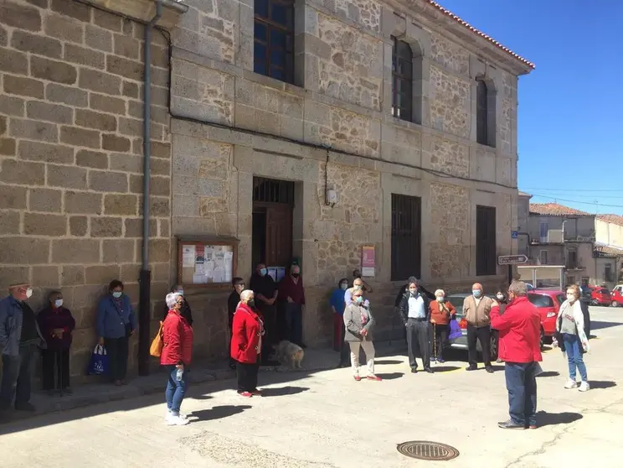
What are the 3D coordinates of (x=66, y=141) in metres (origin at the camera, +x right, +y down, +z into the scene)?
(-3.51, -1.33, 8.07)

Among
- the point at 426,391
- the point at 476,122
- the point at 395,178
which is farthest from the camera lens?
the point at 476,122

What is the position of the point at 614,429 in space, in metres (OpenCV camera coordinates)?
(3.61, 2.33, 6.71)

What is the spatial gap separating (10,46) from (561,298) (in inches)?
540

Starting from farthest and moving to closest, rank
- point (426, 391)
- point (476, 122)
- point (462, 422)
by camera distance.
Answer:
point (476, 122) > point (426, 391) > point (462, 422)

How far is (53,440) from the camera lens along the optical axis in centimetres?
594

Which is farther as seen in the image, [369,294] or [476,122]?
[476,122]

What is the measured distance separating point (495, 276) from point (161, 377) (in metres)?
12.7

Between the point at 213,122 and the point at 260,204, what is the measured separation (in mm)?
2106

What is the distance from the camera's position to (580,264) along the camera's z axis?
1737 inches

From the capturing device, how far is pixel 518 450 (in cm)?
589

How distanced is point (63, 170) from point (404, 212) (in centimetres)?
922

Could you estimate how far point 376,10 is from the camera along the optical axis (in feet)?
45.5

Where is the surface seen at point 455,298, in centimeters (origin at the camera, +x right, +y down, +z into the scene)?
(328, 146, 1280)

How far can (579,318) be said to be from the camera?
8.77 metres

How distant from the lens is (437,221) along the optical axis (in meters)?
15.8

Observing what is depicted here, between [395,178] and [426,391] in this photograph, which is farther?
[395,178]

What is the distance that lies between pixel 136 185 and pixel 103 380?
3002 millimetres

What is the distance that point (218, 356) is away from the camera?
1003cm

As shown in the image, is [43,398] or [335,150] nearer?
[43,398]

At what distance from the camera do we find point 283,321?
1123cm

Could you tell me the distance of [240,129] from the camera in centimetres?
1052

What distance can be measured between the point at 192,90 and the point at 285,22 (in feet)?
11.6
